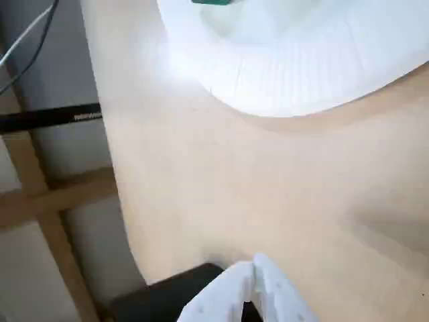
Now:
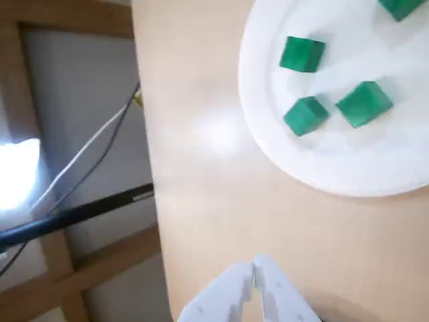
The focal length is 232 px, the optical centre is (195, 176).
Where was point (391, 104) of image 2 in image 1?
out of view
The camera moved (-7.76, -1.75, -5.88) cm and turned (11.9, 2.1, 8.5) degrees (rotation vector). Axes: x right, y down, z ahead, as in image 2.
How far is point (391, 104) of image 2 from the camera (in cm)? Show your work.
In image 1: out of view, so can't triangulate
Depth ~ 13.3 cm
